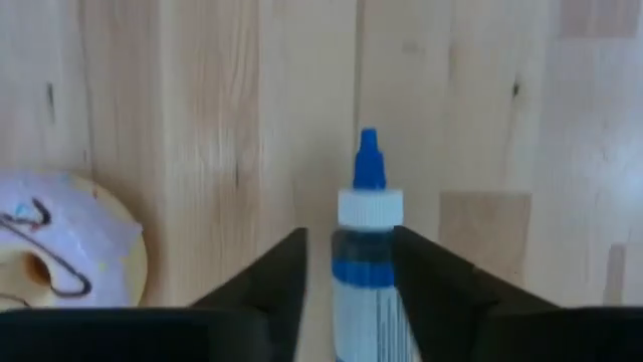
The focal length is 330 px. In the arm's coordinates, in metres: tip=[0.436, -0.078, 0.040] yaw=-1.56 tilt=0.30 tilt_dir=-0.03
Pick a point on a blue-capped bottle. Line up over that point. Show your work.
Blue-capped bottle: pixel (367, 263)
Spot straight below the gripper: (350, 232)
Gap right in the picture ≈ 0.006 m
Gap up in the picture ≈ -0.011 m
Picture right, in the arm's axes = (cos(yaw), sin(yaw)) = (cos(-1.56), sin(-1.56)) = (0.011, -1.000)
Picture up, in the arm's axes = (-sin(yaw), cos(yaw)) = (1.000, 0.011)
Move = gap right × picture right + gap up × picture up = 0.006 × (0.011, -1.000) + (-0.011) × (1.000, 0.011) = (-0.011, -0.006) m
Target = tip + move = (0.436, -0.078) + (-0.011, -0.006) = (0.425, -0.084) m
Distance to move = √((-0.011)² + (-0.006)²) = 0.013 m
Lined up before the move (within 0.02 m)? 0.013 < 0.02, so yes
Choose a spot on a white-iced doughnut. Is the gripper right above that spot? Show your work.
White-iced doughnut: pixel (55, 250)
Spot straight below the gripper: (350, 232)
Gap right in the picture ≈ -0.114 m
Gap up in the picture ≈ -0.007 m
Picture right, in the arm's axes = (cos(yaw), sin(yaw)) = (cos(-1.56), sin(-1.56)) = (0.011, -1.000)
Picture up, in the arm's axes = (-sin(yaw), cos(yaw)) = (1.000, 0.011)
Move = gap right × picture right + gap up × picture up = -0.114 × (0.011, -1.000) + (-0.007) × (1.000, 0.011) = (-0.008, 0.114) m
Target = tip + move = (0.436, -0.078) + (-0.008, 0.114) = (0.428, 0.036) m
Distance to move = √((-0.008)² + 0.114²) = 0.114 m
Lined up (within 0.02 m)? 0.114 ≥ 0.02, so no
